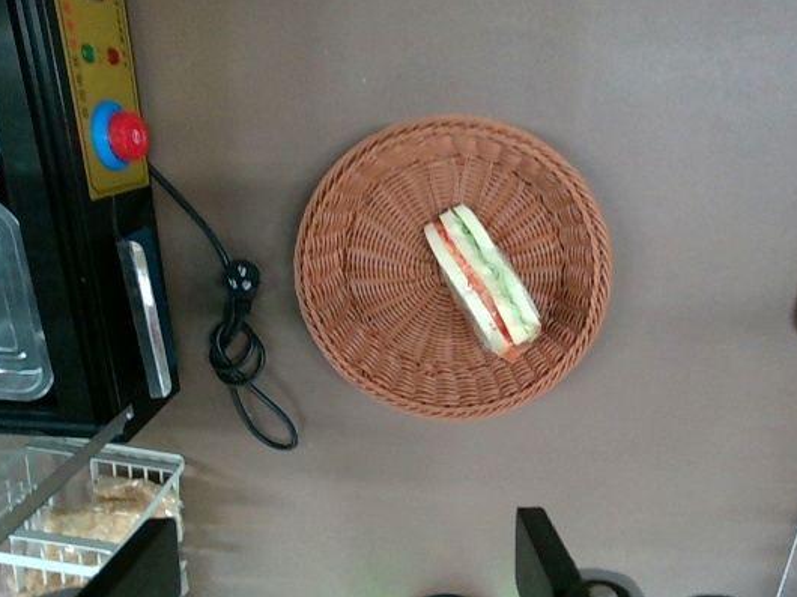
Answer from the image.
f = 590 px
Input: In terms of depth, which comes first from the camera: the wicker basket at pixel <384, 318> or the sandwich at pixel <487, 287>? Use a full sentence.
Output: Looking at the wicker basket at pixel <384, 318> and the sandwich at pixel <487, 287>, what sits nearer the lens is the sandwich.
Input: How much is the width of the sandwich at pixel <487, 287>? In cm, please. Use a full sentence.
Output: Width-wise, the sandwich at pixel <487, 287> comes in at 5.4 cm.
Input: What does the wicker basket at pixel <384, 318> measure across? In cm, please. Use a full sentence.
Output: In reality, the wicker basket at pixel <384, 318> is 29.0 cm wide.
